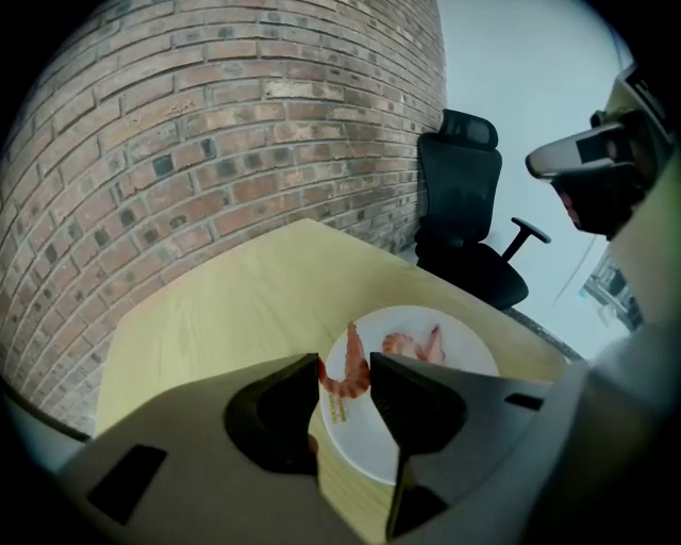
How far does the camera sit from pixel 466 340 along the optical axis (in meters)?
0.13

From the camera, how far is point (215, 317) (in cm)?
19.3

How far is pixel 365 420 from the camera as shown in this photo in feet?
0.32

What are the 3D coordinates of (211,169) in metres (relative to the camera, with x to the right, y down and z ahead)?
(-0.286, -0.227, 0.253)

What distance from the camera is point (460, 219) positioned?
2.440ft

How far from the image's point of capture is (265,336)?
16.7 centimetres

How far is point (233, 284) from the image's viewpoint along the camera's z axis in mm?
248

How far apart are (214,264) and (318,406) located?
36.4 centimetres

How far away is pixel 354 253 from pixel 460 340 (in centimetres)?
20.2

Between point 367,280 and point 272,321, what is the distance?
0.14m

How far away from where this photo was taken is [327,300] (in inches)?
7.95

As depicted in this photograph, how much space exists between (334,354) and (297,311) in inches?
3.23

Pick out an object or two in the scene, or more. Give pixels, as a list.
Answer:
- held shrimp [347, 381]

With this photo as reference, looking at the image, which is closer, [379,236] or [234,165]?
[234,165]

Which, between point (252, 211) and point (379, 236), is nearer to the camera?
point (252, 211)

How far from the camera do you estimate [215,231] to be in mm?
322

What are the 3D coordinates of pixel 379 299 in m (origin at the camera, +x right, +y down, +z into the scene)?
(0.045, 0.032, 0.194)
